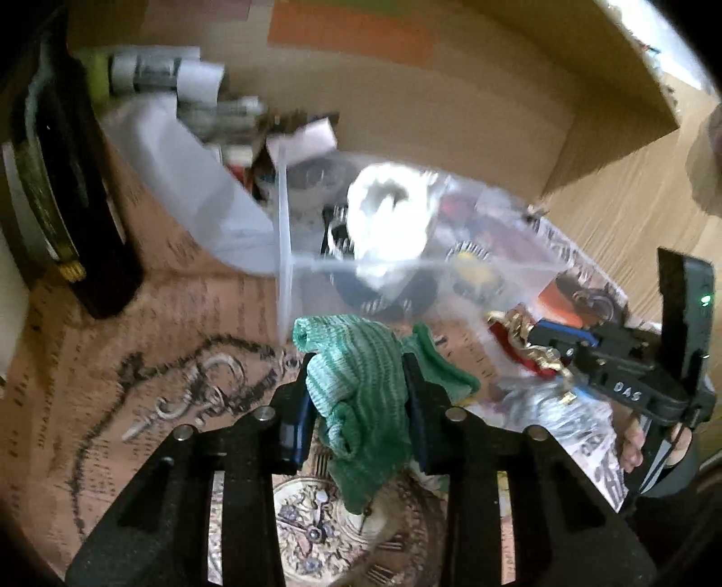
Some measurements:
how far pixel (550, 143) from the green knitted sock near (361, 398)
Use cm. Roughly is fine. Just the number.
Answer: 54
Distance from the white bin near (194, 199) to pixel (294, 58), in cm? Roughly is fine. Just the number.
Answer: 21
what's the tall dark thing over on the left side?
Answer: it's a dark glass bottle with a label.
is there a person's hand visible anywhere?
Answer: yes, on the right side.
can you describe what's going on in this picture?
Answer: a black gripper is holding a green knitted item over a surface covered in brown printed paper. behind it there's a clear plastic box with something white inside, plus a dark bottle and some rolled or folded papers to the left. on the right, a hand is holding another black device near some shiny, crinkly stuff.
